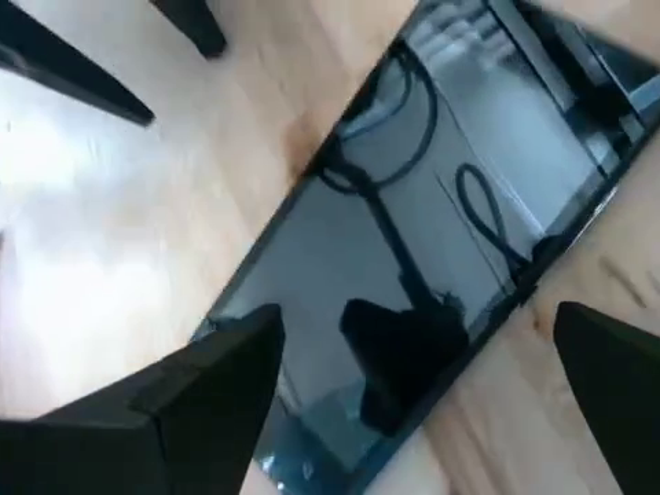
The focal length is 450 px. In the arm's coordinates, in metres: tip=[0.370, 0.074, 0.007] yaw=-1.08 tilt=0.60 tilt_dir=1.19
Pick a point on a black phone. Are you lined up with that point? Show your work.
Black phone: at (428, 235)
Where the gripper would land if lowered vertically: (441, 321)
Error right in the image ≈ -0.004 m
Error up in the image ≈ 0.022 m
Image right, in the arm's axes = (cos(yaw), sin(yaw)) = (cos(-1.08), sin(-1.08)) = (0.471, -0.882)
Image up, in the arm's axes = (-sin(yaw), cos(yaw)) = (0.882, 0.471)
Move = error right × image right + error up × image up = -0.004 × (0.471, -0.882) + 0.022 × (0.882, 0.471) = (0.018, 0.014) m
Target = tip + move = (0.370, 0.074) + (0.018, 0.014) = (0.388, 0.088) m
Distance to move = √(0.018² + 0.014²) = 0.023 m
Lined up (within 0.02 m)? 0.023 ≥ 0.02, so no
